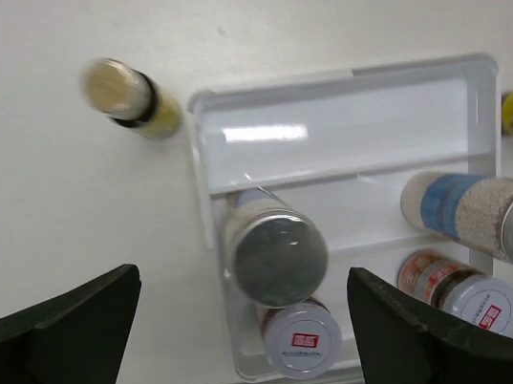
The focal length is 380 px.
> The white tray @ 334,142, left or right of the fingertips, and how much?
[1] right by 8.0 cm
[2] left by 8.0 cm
1
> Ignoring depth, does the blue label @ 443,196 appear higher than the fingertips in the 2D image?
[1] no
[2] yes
2
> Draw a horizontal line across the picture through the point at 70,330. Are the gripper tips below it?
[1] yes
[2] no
2
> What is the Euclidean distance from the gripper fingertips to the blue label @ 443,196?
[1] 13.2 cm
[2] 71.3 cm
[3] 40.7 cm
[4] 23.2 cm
4
